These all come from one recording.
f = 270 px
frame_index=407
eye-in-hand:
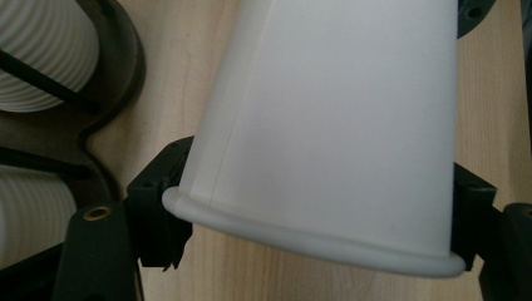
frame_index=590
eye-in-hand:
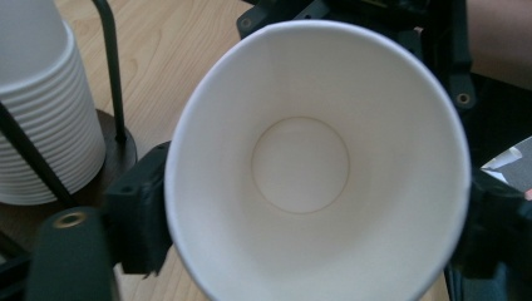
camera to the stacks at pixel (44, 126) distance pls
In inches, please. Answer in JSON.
{"result_in": 5.3}
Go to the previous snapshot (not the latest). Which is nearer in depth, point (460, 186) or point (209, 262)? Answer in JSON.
{"result": "point (460, 186)"}
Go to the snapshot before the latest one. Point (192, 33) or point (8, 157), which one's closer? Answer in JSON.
{"result": "point (8, 157)"}
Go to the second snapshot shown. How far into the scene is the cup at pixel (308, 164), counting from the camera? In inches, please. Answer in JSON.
{"result_in": 4.8}
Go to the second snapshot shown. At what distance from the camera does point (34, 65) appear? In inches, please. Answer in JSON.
{"result_in": 4.6}
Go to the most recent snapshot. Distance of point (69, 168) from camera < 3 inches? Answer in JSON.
{"result": false}
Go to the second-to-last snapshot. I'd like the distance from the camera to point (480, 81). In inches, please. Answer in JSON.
{"result_in": 8.1}
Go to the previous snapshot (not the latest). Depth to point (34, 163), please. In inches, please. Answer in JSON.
{"result_in": 4.5}
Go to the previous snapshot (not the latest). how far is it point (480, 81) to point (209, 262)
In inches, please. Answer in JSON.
{"result_in": 9.2}
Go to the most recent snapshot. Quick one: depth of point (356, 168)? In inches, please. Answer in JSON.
{"result_in": 4.2}
